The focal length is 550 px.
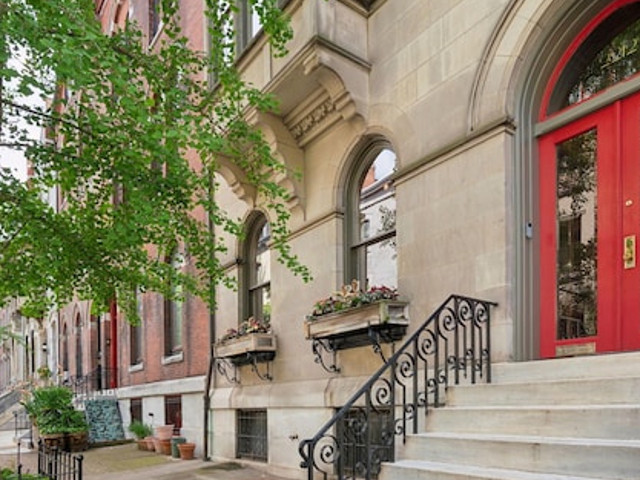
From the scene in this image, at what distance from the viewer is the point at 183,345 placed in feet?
44.0

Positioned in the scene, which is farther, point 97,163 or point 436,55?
point 436,55

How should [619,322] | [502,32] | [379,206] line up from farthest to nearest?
[379,206]
[502,32]
[619,322]

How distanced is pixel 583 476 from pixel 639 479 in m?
0.34

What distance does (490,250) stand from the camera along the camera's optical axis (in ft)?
19.9

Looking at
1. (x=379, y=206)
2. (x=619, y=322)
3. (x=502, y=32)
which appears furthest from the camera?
(x=379, y=206)

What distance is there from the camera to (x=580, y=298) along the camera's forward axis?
561cm

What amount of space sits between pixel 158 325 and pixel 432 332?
10787mm

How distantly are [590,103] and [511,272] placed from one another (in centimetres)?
185

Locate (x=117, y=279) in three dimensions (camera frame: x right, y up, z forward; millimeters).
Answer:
(-2519, -499, 6790)

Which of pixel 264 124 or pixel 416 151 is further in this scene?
pixel 264 124

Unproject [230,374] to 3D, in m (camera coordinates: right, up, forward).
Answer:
(-1.81, -2.74, 11.06)

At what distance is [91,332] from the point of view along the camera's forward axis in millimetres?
21074

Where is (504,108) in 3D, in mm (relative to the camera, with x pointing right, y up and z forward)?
(1997, 1428, 6115)

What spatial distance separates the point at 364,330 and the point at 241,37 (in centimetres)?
625

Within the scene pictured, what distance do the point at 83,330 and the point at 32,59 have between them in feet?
60.8

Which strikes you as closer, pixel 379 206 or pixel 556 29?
pixel 556 29

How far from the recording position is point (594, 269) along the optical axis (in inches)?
217

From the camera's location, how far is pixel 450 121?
267 inches

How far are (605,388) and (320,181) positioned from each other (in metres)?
5.72

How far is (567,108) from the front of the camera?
5.97m

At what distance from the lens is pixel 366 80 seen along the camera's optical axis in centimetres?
820

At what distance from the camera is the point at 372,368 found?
745cm
